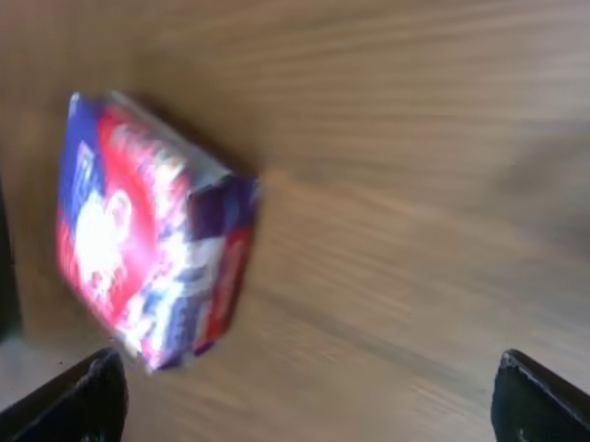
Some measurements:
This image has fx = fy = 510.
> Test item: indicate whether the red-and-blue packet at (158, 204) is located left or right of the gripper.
left
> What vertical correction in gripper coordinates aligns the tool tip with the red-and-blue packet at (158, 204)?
0.040 m down
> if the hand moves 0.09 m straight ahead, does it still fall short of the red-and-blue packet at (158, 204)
yes
